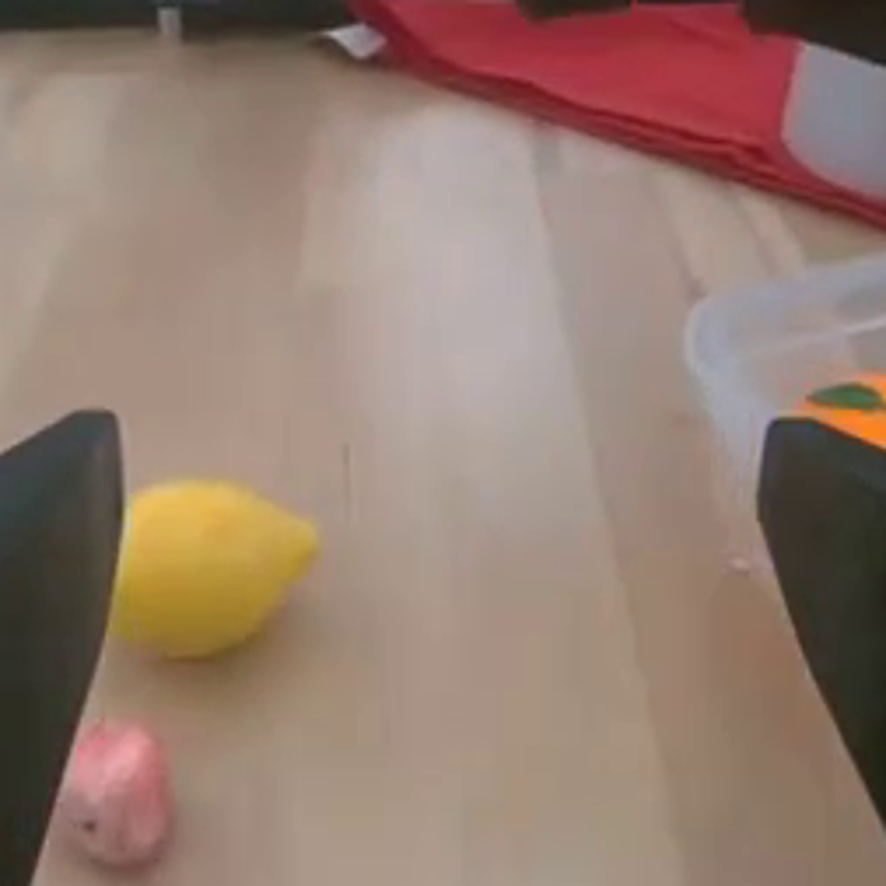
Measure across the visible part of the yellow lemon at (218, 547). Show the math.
True size ~ 4.1 cm
Opposite edges: (201, 655), (229, 486)
Size in the image = sqrt((229 - 201)**2 + (655 - 486)**2) = 171 px
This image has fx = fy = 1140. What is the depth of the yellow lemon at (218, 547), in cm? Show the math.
Depth = focal length * true size / size in the image = 1140 * 4.1 / 171 = 27.3 cm
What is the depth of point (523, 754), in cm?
26.7
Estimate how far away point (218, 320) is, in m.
0.41
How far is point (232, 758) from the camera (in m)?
0.27
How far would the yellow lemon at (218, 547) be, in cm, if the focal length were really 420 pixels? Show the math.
Depth = focal length * true size / size in the image = 420 * 4.1 / 171 = 10.1 cm
